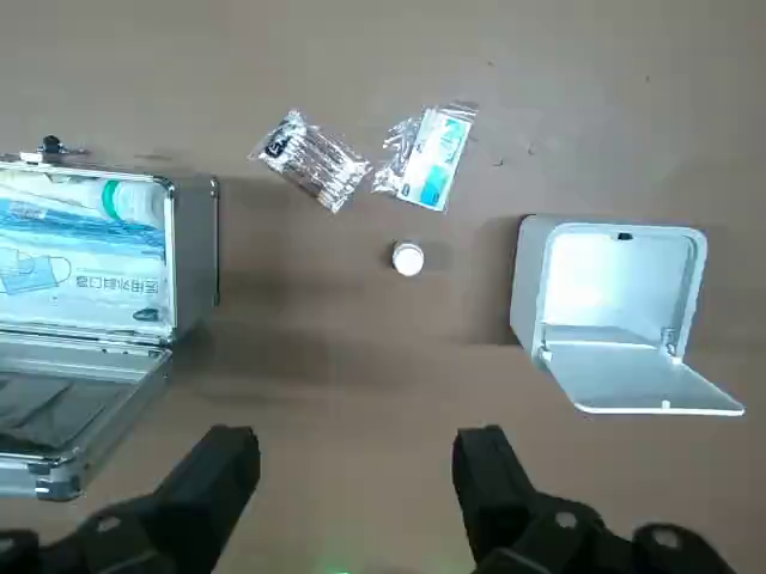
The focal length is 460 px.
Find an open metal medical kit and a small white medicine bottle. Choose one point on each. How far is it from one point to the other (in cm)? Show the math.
Open metal medical kit: at (84, 275), depth ≈ 49.7 cm
Small white medicine bottle: at (409, 258), depth ≈ 49.1 cm
Offset in the image plane ≈ 35.2 cm
Depth offset = 49.7 − 49.1 = 0.6 cm
Distance = √(offset in the image plane² + depth offset²) = √(35.2² + 0.6²) = 35.2 cm
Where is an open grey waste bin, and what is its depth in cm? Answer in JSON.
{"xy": [599, 315], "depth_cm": 54.9}
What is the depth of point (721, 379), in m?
0.575
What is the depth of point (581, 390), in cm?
39.0
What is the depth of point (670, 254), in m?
0.467
